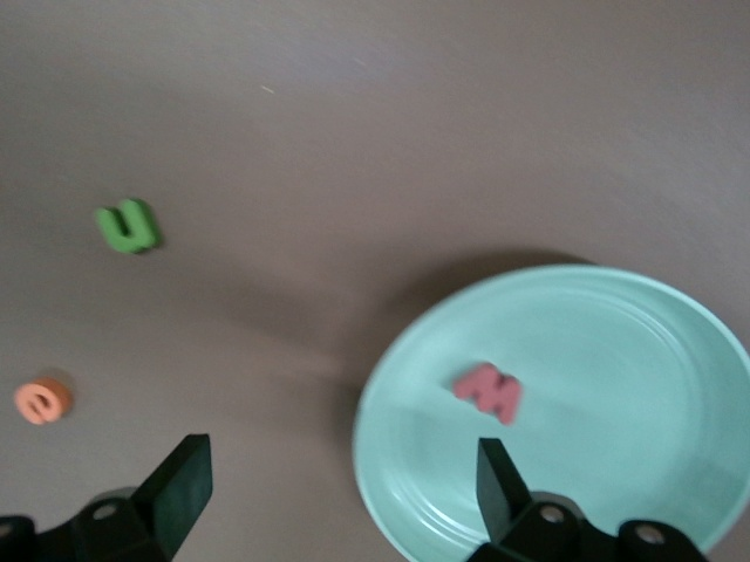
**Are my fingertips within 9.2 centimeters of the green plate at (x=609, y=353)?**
no

